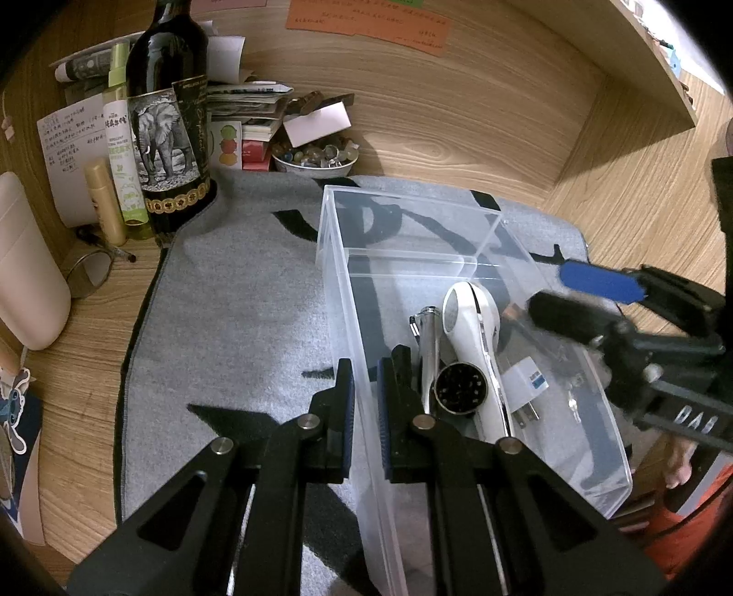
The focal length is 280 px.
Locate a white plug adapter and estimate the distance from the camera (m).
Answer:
(526, 383), 0.161 m

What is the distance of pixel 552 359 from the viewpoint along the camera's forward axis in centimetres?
22.8

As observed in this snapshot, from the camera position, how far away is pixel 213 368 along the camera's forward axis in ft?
0.53

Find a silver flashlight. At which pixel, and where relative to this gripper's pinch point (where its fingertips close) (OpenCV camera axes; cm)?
[430,361], offset (4.4, 0.9, 5.2)

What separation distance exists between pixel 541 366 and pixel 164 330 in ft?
1.06

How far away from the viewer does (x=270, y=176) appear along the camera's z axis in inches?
10.58

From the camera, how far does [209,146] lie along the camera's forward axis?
0.751ft

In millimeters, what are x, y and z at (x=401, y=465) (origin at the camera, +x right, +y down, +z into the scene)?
(9, 44, 64)

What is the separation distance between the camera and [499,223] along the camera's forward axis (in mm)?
229

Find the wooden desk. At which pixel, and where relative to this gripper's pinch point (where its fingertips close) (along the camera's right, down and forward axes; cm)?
(458, 114), offset (13.9, -30.7, 21.1)

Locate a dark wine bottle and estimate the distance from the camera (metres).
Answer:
(165, 114), 0.130 metres

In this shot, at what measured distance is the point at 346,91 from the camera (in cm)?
30.1

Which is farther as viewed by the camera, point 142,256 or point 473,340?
point 142,256

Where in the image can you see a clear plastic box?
(403, 220)

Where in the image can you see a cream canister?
(23, 266)

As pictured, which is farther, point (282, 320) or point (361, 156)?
point (361, 156)

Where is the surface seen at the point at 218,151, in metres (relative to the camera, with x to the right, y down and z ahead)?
(-0.154, -0.151, 0.236)

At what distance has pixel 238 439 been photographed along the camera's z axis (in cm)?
13.8

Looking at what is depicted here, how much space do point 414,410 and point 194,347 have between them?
0.16 meters

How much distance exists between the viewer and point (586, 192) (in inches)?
14.59

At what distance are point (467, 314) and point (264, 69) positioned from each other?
369 mm

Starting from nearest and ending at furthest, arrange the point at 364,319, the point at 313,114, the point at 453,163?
the point at 364,319 → the point at 313,114 → the point at 453,163

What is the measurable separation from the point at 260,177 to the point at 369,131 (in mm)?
182
